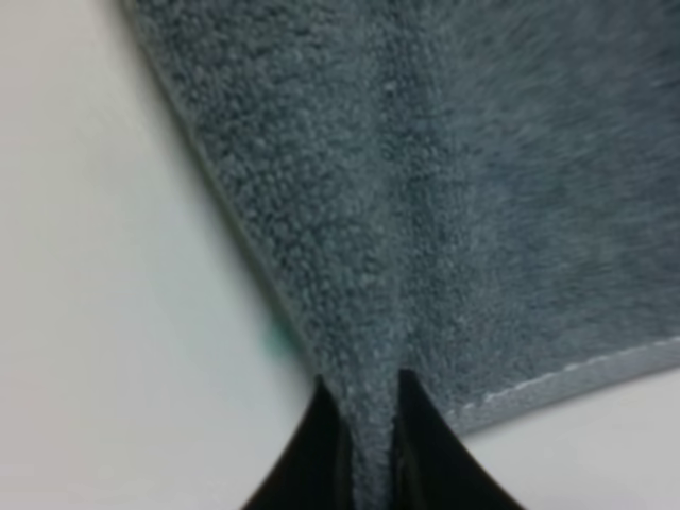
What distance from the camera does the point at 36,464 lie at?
129 mm

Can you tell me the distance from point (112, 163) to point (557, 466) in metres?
0.111

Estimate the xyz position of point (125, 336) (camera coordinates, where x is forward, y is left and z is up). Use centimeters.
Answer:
(12.6, 4.2, -1.6)

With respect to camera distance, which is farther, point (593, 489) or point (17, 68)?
point (593, 489)

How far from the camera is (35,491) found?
12.9 cm

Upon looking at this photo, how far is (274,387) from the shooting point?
0.134m

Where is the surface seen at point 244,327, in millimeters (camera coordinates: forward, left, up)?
(132, 20, -15)

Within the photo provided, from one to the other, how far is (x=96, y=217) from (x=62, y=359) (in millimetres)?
29

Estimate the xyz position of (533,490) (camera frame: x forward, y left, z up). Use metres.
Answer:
(0.142, -0.042, -0.051)

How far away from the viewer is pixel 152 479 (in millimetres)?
132

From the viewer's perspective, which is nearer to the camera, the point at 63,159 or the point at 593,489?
the point at 63,159

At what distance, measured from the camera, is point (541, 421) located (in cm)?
14.1

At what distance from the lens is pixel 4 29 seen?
0.381ft

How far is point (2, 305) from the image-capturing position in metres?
0.123

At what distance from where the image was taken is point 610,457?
142 millimetres

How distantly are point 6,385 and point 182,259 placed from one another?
4.1cm

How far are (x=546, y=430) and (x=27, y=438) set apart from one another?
106 millimetres

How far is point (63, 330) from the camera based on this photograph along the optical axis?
0.125 m

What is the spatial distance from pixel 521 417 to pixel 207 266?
7.4 centimetres

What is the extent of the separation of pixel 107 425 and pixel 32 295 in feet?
0.096
